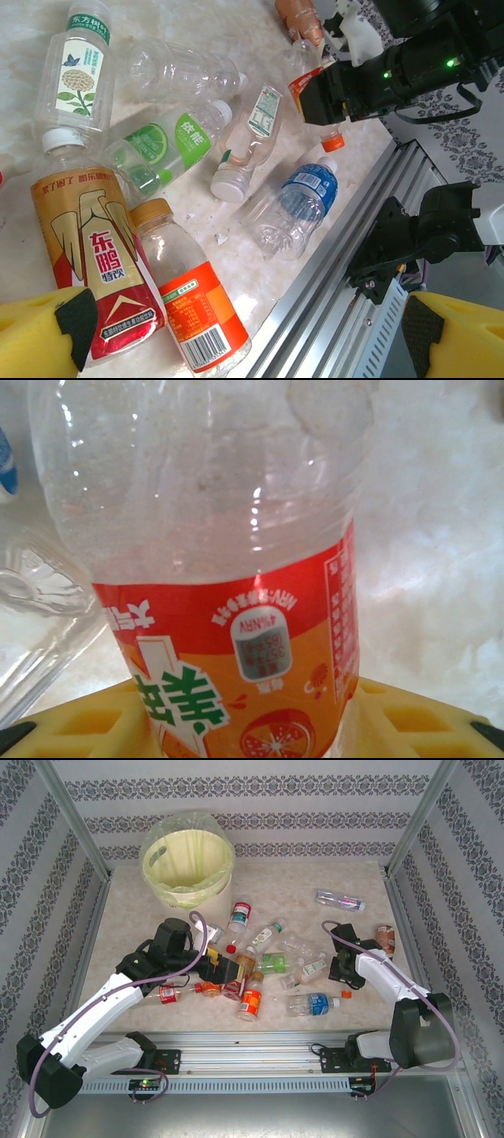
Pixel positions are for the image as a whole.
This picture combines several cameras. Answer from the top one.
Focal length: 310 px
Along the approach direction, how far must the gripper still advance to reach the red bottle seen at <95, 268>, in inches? about 3.9 inches
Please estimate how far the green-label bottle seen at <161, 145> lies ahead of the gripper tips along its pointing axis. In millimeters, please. about 206 millimeters
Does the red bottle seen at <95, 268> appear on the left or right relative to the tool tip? left
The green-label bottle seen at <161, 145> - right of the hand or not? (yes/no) no
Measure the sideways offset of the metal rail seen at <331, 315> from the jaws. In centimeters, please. right 10.6 centimeters
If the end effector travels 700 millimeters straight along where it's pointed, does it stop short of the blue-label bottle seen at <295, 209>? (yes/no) no
